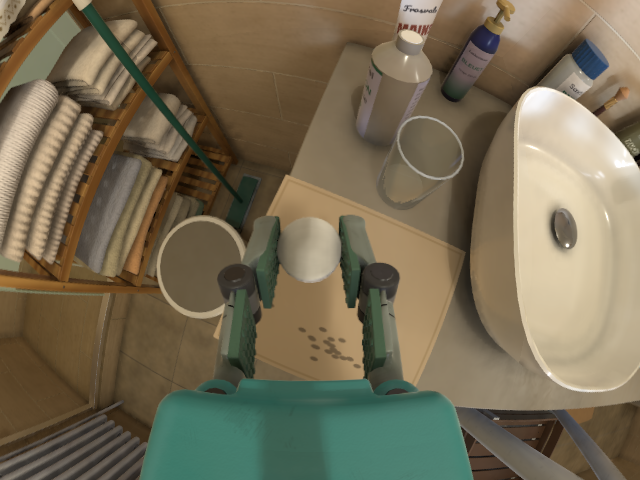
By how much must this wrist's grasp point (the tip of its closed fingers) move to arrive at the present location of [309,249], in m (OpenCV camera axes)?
(0.000, -0.001, -0.004)

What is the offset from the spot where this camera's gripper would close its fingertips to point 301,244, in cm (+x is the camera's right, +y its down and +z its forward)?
(-0.4, -0.3, -0.3)

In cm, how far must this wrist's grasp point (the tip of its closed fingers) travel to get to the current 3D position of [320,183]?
22.3

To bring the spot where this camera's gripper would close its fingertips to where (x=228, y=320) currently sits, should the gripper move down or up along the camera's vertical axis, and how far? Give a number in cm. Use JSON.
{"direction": "down", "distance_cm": 2.2}

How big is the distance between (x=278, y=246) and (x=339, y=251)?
3.0 cm

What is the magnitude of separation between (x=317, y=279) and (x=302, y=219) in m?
0.031

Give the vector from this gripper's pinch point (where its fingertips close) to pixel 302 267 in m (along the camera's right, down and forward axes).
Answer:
(-0.003, 0.008, -0.005)

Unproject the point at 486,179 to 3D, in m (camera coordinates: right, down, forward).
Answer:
(0.191, -0.070, 0.265)

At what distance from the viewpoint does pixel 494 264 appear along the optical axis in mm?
218

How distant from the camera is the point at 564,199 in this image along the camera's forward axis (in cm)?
32.0

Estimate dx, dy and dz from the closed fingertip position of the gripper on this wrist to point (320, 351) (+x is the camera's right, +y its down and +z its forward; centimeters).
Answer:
(0.6, 12.9, 17.2)

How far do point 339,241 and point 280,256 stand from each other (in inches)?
1.18

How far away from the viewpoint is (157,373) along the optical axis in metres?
0.947

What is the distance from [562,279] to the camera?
0.972 feet

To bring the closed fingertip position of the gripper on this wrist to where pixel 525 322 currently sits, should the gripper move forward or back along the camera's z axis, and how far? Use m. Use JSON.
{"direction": "forward", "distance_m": 0.037}

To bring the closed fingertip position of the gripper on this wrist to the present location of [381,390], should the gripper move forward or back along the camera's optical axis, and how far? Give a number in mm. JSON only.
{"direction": "back", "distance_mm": 73}

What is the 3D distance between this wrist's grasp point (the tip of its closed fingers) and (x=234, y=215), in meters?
0.980

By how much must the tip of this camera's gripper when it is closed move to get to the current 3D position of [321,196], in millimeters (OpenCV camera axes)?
(7, -61, 206)

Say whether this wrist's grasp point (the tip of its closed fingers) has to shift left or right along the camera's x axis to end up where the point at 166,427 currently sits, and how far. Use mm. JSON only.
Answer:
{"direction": "left", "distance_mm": 27}

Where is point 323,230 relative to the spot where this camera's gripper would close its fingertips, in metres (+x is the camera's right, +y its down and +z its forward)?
(0.007, -0.010, -0.002)
